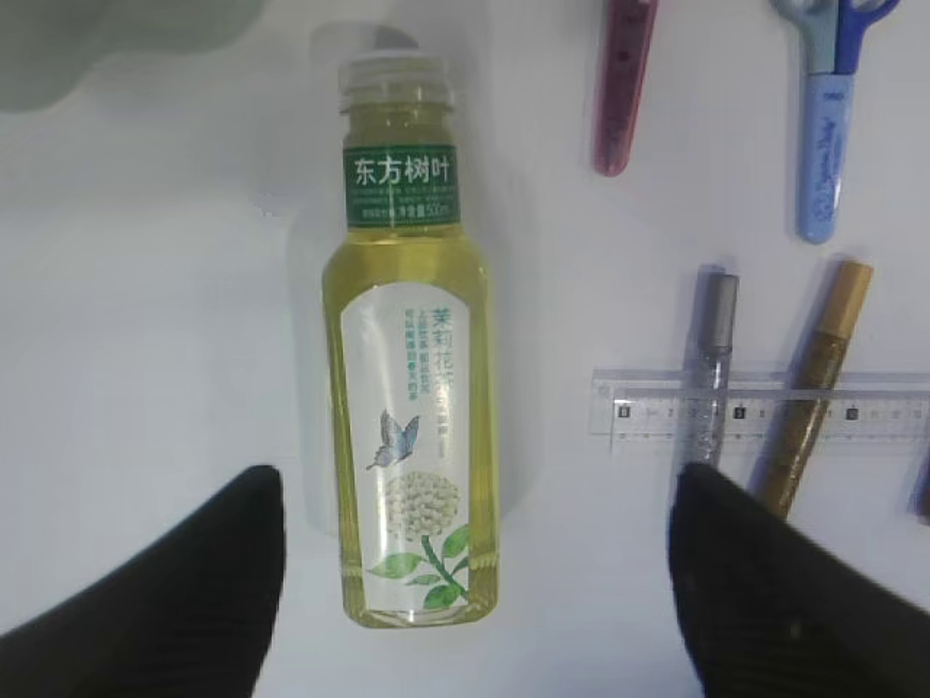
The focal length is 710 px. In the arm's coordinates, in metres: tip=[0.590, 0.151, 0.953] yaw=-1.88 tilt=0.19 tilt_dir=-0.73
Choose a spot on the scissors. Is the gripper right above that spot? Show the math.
Scissors: pixel (834, 25)
Where the gripper would land: (445, 349)
Error right in the image ≈ 0.157 m
Error up in the image ≈ 0.119 m
Image right, in the arm's axes = (cos(yaw), sin(yaw)) = (cos(-1.88), sin(-1.88)) = (-0.304, -0.953)
Image up, in the arm's axes = (-sin(yaw), cos(yaw)) = (0.953, -0.304)
Move = error right × image right + error up × image up = 0.157 × (-0.304, -0.953) + 0.119 × (0.953, -0.304) = (0.066, -0.186) m
Goal = tip + move = (0.590, 0.151) + (0.066, -0.186) = (0.656, -0.035) m
Distance to move = √(0.066² + (-0.186)²) = 0.197 m
Lined up (within 0.02 m)? 0.197 ≥ 0.02, so no
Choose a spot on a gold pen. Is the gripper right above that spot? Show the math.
Gold pen: pixel (821, 362)
Where the gripper would land: (445, 349)
Error right in the image ≈ 0.164 m
Error up in the image ≈ -0.019 m
Image right, in the arm's axes = (cos(yaw), sin(yaw)) = (cos(-1.88), sin(-1.88)) = (-0.304, -0.953)
Image up, in the arm's axes = (-sin(yaw), cos(yaw)) = (0.953, -0.304)
Move = error right × image right + error up × image up = 0.164 × (-0.304, -0.953) + (-0.019) × (0.953, -0.304) = (-0.068, -0.151) m
Goal = tip + move = (0.590, 0.151) + (-0.068, -0.151) = (0.522, 0.000) m
Distance to move = √((-0.068)² + (-0.151)²) = 0.166 m
Lined up (within 0.02 m)? 0.166 ≥ 0.02, so no
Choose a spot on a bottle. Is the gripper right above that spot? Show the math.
Bottle: pixel (404, 284)
Where the gripper would land: (445, 349)
Error right in the image ≈ -0.013 m
Error up in the image ≈ 0.022 m
Image right, in the arm's axes = (cos(yaw), sin(yaw)) = (cos(-1.88), sin(-1.88)) = (-0.304, -0.953)
Image up, in the arm's axes = (-sin(yaw), cos(yaw)) = (0.953, -0.304)
Move = error right × image right + error up × image up = -0.013 × (-0.304, -0.953) + 0.022 × (0.953, -0.304) = (0.025, 0.006) m
Goal = tip + move = (0.590, 0.151) + (0.025, 0.006) = (0.615, 0.157) m
Distance to move = √(0.025² + 0.006²) = 0.026 m
Lined up (within 0.02 m)? 0.026 ≥ 0.02, so no
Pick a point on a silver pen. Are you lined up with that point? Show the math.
Silver pen: pixel (705, 410)
Where the gripper would land: (445, 349)
Error right in the image ≈ 0.115 m
Error up in the image ≈ -0.040 m
Image right, in the arm's axes = (cos(yaw), sin(yaw)) = (cos(-1.88), sin(-1.88)) = (-0.304, -0.953)
Image up, in the arm's axes = (-sin(yaw), cos(yaw)) = (0.953, -0.304)
Move = error right × image right + error up × image up = 0.115 × (-0.304, -0.953) + (-0.040) × (0.953, -0.304) = (-0.073, -0.097) m
Goal = tip + move = (0.590, 0.151) + (-0.073, -0.097) = (0.517, 0.054) m
Distance to move = √((-0.073)² + (-0.097)²) = 0.121 m
Lined up (within 0.02 m)? 0.121 ≥ 0.02, so no
